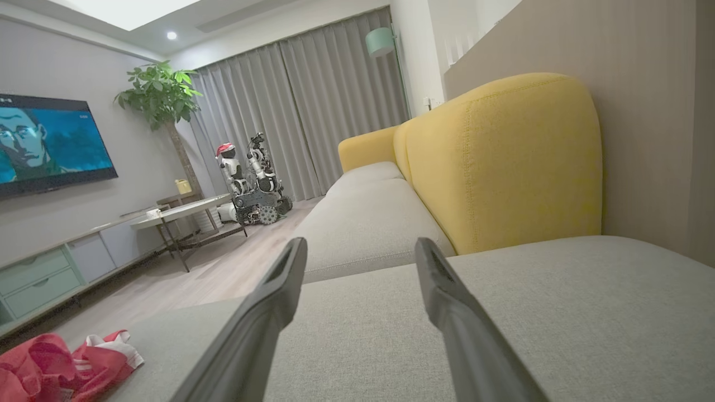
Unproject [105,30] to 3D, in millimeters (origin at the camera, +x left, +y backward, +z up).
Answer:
(2622, -2676, 1998)

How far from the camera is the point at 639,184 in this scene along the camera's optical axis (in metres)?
0.51

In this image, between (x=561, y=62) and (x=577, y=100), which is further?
(x=561, y=62)

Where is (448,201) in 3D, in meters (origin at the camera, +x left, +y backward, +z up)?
(-0.238, -0.737, 0.058)

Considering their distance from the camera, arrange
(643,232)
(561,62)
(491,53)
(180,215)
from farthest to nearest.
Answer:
1. (180,215)
2. (491,53)
3. (561,62)
4. (643,232)

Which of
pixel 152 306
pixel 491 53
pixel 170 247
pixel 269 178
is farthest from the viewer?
pixel 269 178

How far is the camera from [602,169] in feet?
1.92

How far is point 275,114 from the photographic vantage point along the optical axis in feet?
12.22

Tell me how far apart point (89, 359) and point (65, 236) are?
2.57m

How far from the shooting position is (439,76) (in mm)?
1781

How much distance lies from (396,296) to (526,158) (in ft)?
1.32

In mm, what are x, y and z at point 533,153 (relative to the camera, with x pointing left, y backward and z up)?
(-358, -561, 145)

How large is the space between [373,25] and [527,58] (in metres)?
3.24

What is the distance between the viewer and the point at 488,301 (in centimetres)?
37.0

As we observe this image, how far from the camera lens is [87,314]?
5.816 feet

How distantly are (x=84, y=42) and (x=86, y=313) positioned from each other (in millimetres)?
2601

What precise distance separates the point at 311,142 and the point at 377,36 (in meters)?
1.51

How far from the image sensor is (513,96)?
554 mm

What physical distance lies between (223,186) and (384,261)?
3906 millimetres

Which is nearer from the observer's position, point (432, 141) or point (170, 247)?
point (432, 141)

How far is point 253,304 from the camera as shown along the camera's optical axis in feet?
0.26

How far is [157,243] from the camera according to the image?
2497mm

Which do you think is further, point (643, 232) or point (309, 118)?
point (309, 118)
